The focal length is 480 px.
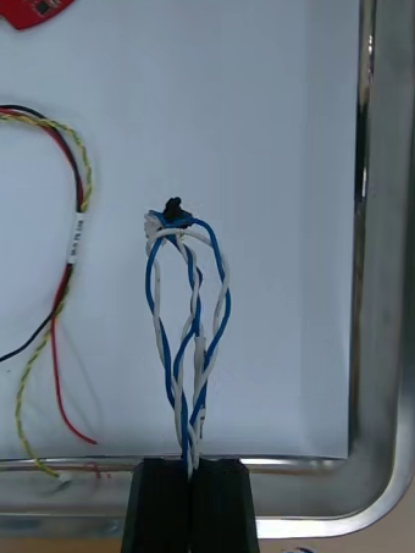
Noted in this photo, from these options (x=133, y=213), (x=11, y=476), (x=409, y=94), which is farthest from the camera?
(x=11, y=476)

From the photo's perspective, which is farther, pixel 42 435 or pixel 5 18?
pixel 42 435

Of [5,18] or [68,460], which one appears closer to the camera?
[5,18]

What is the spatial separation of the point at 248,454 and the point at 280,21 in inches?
8.18

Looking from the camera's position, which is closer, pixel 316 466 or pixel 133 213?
pixel 133 213

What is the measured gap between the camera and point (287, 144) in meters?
0.22

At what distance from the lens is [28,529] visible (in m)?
0.23

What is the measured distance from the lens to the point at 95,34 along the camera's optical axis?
0.20 metres

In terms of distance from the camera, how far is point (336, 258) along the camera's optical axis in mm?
230

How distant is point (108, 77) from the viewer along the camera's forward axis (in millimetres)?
207

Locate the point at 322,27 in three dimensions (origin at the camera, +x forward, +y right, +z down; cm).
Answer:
(20.5, 5.1, -10.9)

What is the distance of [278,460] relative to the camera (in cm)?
25.1

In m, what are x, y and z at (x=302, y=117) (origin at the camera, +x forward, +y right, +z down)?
(0.214, 0.043, -0.072)

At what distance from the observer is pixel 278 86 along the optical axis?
210 millimetres

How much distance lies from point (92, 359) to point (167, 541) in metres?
0.16

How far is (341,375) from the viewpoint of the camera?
0.24 m

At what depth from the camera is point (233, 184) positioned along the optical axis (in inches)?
8.66

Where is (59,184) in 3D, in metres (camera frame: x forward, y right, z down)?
(0.217, -0.068, -0.042)

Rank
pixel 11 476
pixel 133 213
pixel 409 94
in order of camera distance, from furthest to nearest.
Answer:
1. pixel 11 476
2. pixel 133 213
3. pixel 409 94

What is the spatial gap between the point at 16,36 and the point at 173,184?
3.76 inches

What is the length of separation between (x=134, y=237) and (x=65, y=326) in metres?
0.06

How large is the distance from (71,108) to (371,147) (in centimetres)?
13.6

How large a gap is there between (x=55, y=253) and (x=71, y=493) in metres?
0.12
